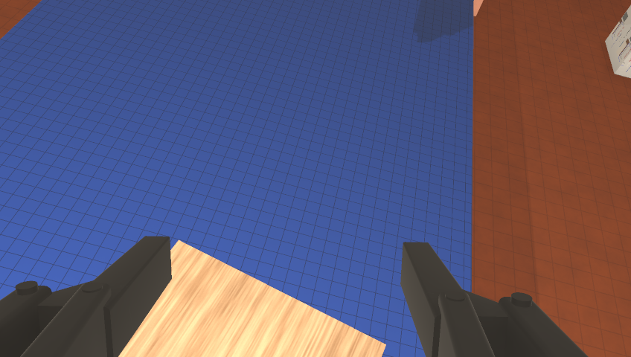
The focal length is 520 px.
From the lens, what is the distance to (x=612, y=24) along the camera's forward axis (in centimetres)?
230.3

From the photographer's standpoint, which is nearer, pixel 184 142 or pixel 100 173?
pixel 100 173

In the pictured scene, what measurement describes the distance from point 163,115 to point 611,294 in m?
1.294

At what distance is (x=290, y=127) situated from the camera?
60.3 centimetres

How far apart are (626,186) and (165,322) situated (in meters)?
1.652

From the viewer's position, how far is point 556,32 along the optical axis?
2.182 metres

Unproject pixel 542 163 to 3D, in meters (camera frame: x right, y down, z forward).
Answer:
(0.719, -0.046, 1.650)

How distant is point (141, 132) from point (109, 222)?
0.391 feet

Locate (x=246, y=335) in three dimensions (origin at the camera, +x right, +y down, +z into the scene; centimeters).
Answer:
(-5.8, 13.2, 43.9)

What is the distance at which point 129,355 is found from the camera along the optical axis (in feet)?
1.354

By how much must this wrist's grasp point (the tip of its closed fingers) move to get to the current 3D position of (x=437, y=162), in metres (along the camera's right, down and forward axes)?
(0.151, -0.045, 0.444)

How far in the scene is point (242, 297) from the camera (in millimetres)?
460

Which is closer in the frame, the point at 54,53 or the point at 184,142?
the point at 184,142

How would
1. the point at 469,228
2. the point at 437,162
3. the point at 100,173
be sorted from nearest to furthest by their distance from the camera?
the point at 100,173
the point at 469,228
the point at 437,162

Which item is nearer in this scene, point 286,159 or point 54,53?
point 286,159

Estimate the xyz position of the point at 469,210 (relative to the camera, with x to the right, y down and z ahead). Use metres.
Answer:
(0.168, 0.035, 0.569)

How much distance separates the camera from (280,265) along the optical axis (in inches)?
19.16

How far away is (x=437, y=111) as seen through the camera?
2.183 ft

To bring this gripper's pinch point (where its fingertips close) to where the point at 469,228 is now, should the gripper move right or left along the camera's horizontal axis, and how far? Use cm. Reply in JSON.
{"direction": "right", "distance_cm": 17.3}

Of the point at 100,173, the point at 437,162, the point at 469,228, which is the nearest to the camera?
the point at 100,173

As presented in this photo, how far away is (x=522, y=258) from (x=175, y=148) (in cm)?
112.9

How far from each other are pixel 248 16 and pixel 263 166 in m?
0.274

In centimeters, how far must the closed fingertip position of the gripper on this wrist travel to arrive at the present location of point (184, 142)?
42.5

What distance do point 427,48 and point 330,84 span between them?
180 mm

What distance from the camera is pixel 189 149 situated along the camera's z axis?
1.828 feet

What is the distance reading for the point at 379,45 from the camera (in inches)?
28.95
